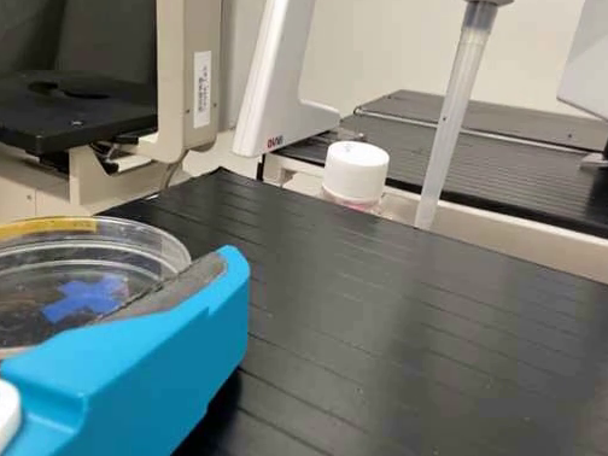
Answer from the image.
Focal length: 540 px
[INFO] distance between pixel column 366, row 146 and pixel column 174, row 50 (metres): 0.145
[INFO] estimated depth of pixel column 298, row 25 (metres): 0.409
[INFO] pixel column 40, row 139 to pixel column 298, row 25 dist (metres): 0.203
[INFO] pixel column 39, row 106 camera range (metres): 0.419
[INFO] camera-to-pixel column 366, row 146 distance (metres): 0.367
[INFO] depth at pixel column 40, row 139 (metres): 0.342
